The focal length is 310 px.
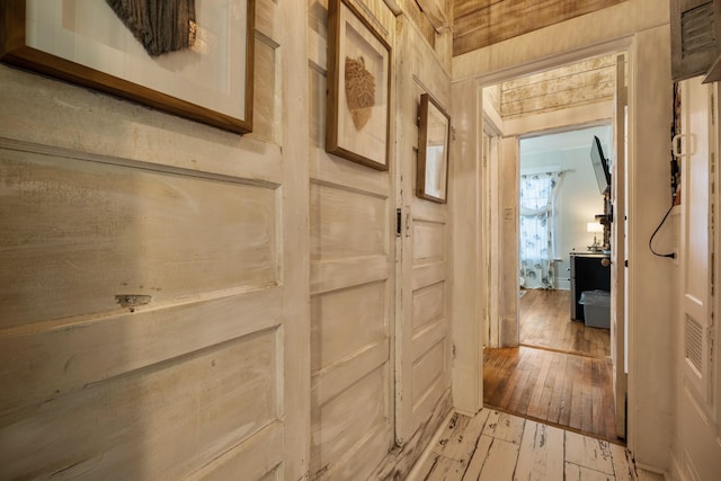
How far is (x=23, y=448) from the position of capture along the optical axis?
16.1 inches

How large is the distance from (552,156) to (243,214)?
754cm

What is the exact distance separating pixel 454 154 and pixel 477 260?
702 mm

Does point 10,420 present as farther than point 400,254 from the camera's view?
No

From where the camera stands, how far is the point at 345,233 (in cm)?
109

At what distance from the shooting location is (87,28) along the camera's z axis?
1.48 ft

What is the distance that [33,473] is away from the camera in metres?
0.42

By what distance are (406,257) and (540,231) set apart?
21.5 ft

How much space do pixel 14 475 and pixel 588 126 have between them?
383 cm

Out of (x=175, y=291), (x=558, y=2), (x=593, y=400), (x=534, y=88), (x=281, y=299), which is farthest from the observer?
(x=534, y=88)

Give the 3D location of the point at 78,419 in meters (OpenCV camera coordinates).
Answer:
(-0.42, 0.26, 0.46)

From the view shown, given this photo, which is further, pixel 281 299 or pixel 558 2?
pixel 558 2

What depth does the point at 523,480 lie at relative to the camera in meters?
1.45

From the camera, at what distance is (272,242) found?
0.77 meters

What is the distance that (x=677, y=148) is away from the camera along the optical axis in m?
1.35

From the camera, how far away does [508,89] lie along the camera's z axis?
320 centimetres

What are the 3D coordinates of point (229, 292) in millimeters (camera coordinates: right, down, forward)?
(-281, 111, 668)

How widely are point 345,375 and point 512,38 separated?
6.77 ft

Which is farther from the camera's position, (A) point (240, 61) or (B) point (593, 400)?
(B) point (593, 400)

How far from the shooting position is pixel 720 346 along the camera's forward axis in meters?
0.91

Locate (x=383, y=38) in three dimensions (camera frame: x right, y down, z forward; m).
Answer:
(0.09, -0.80, 1.24)

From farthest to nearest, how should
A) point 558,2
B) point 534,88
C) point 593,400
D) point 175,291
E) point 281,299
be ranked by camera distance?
point 534,88 → point 593,400 → point 558,2 → point 281,299 → point 175,291

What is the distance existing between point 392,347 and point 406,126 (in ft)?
3.23
